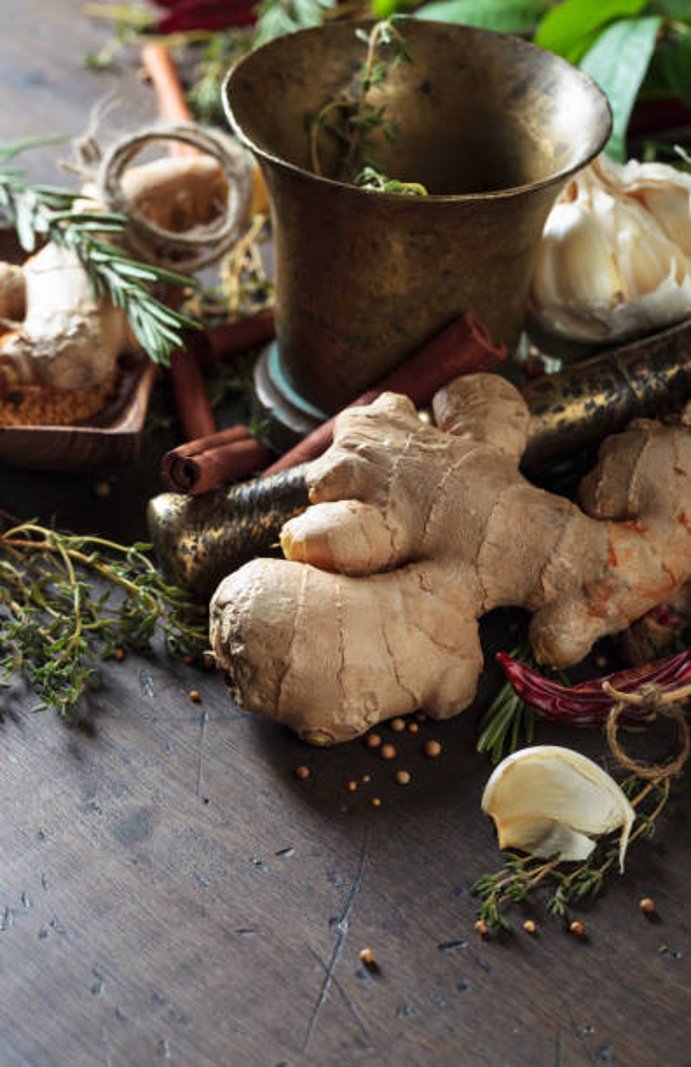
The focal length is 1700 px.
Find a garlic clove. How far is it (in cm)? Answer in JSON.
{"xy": [555, 804], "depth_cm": 35.8}
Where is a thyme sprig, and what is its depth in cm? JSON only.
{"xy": [561, 872], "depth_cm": 35.7}
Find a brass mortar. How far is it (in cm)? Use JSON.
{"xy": [388, 239], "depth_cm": 38.9}
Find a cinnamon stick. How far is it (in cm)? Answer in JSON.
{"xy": [414, 379], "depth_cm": 40.7}
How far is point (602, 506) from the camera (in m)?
0.395
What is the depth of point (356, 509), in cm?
37.4
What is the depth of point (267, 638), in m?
0.361
